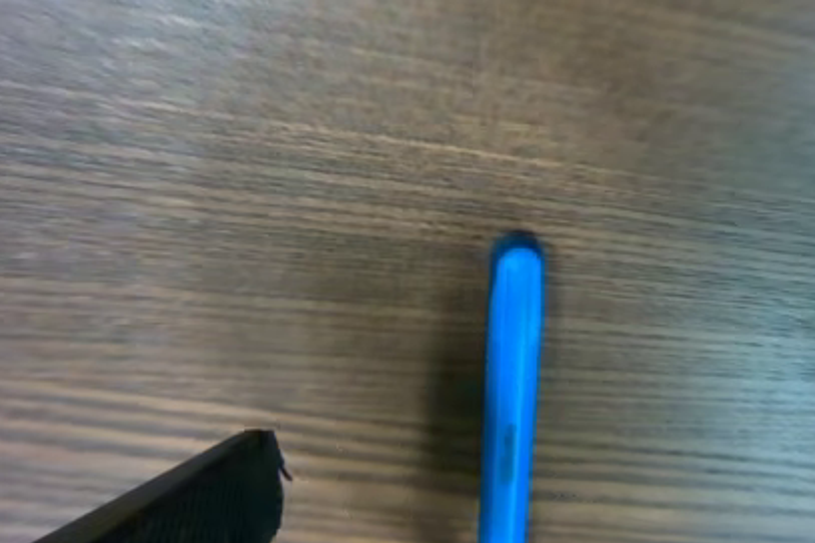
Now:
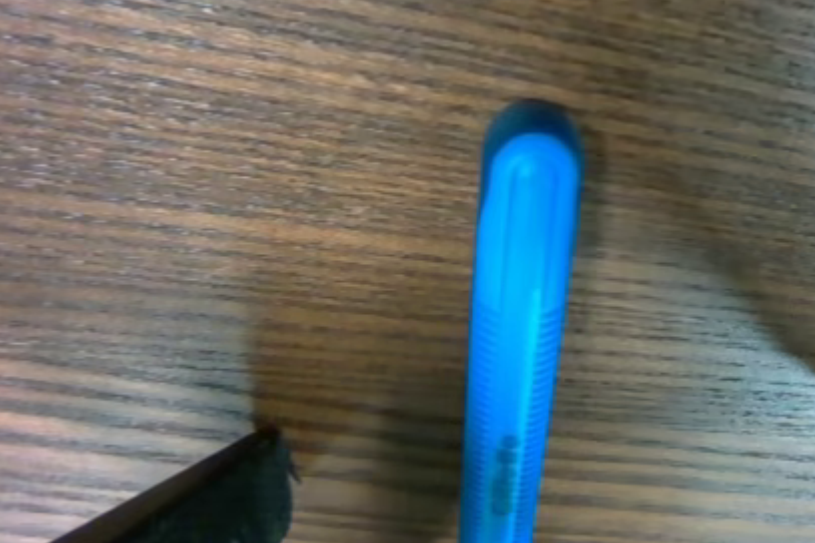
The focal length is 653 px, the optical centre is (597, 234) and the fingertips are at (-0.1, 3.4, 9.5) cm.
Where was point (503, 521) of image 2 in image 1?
[507, 506]
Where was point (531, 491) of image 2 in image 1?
[525, 479]
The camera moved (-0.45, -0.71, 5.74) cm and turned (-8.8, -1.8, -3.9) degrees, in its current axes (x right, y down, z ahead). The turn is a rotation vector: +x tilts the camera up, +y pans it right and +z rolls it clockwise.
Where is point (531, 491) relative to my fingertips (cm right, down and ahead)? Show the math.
In image 1: (525, 479)
Lens distortion: small
Without the rotation = (525, 479) rotated by (8.8, 1.8, 3.9) degrees = (536, 365)
Parallax in y = 365 - 491 = -126 px
Pixels from centre = 365 - 234 = 131 px
Depth = (focal length × move down - pixels from centre × move ahead) / parallax = (653 × (-0.71) - 131 × 5.74) / (-126) = (-463.63 - 751.94) / (-126) = -1215.57 / (-126) = 9.6 cm
Right of the camera = (x - centre x) × depth / focal length = (531 - 597) × 9.6 / 653 = -1.0 cm
Down from the camera = (y - centre y) × depth / focal length = (491 - 234) × 9.6 / 653 = 3.8 cm
Offset = (right, down, depth) - fingertips = (-1.0, 3.8, 9.6) - (-0.1, 3.4, 9.5) = (-0.9, 0.4, 0.1) cm
Between the fingers? yes
